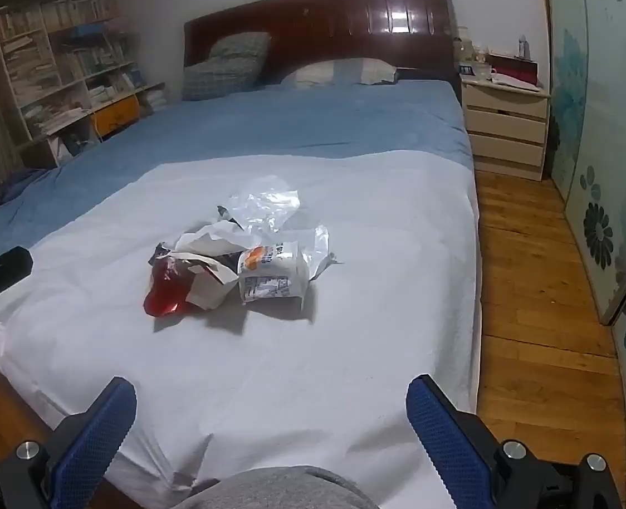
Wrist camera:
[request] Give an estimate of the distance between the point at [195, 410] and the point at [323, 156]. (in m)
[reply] 0.615 m
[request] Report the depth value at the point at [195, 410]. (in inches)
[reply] 8.4 in
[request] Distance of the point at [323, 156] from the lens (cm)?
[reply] 72.7 cm
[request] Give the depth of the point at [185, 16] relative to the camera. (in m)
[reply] 2.243 m
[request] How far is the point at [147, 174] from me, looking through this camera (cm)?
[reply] 84.2 cm
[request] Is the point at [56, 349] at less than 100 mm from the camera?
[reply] no
